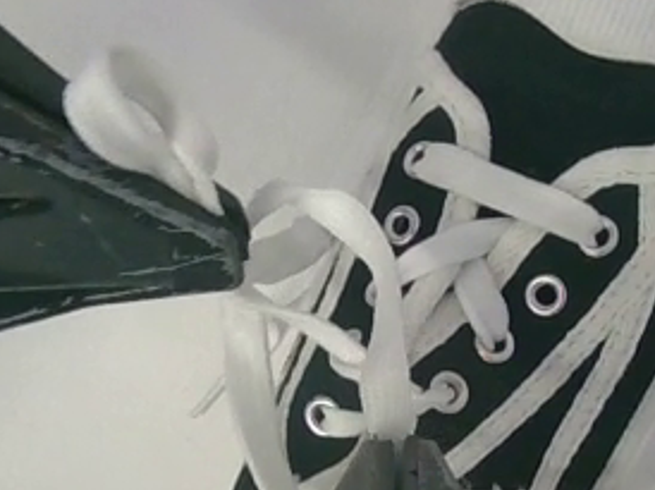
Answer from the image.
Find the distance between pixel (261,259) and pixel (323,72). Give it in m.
About 0.122 meters.
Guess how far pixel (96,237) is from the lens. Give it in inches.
About 6.4 inches.
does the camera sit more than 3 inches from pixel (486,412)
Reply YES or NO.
YES.
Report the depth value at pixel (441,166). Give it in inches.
About 7.9 inches.
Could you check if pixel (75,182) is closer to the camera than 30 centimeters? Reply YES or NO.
YES.
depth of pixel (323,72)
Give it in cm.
About 28.9 centimeters.
